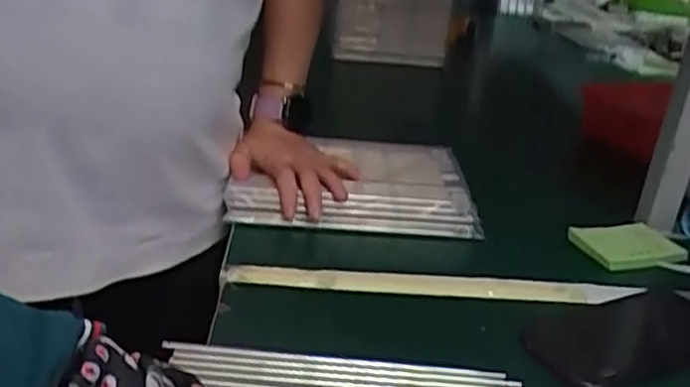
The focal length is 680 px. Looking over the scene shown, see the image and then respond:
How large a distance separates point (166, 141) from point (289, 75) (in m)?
0.260

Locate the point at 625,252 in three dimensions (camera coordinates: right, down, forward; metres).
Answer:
(0.286, 0.060, 0.689)

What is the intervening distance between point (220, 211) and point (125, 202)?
0.138 m

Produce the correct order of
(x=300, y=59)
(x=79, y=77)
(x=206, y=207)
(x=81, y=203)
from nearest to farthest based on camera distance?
(x=79, y=77), (x=81, y=203), (x=206, y=207), (x=300, y=59)

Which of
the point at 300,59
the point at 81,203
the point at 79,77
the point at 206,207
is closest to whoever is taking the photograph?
the point at 79,77

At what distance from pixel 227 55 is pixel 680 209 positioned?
52.8 cm

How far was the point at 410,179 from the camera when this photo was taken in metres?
0.751

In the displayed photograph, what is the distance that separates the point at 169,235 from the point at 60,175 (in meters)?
0.133

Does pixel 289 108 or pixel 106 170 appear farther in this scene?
pixel 289 108

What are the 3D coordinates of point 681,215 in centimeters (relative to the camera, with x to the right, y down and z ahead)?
(37.9, 2.5, 76.1)

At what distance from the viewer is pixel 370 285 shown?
23.69 inches

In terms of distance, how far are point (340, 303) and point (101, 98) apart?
0.250 metres

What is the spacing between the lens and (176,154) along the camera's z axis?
1.853 feet

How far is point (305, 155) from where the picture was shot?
75.0 cm

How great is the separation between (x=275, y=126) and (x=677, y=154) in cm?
43.0

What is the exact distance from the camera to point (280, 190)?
2.240 ft

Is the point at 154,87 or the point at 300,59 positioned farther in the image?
the point at 300,59

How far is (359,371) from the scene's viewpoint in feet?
1.540

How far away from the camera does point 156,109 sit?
20.03 inches

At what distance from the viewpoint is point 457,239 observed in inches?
27.22

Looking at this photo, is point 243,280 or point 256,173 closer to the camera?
point 243,280

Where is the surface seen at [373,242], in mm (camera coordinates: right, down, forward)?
(29, 50, 687)

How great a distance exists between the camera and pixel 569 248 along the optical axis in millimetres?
704
